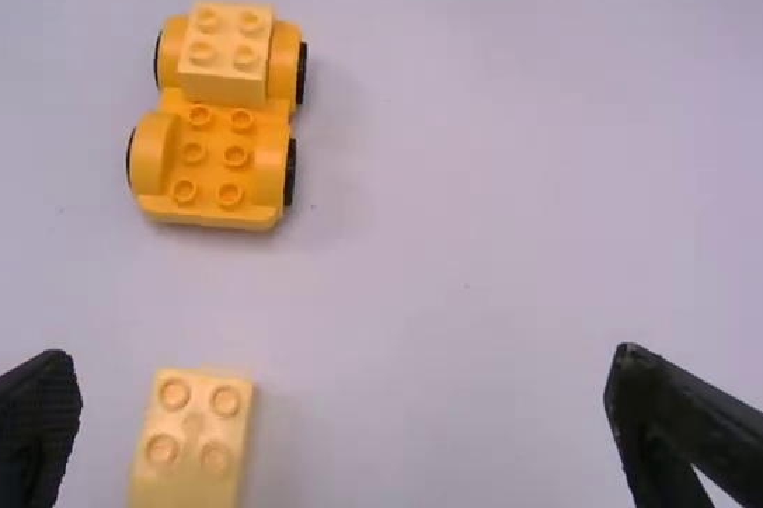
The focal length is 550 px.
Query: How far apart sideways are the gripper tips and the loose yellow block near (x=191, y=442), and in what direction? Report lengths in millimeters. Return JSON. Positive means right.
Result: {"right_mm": -45}
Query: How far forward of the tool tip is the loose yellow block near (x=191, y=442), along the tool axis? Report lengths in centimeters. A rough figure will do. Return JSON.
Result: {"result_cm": 4}
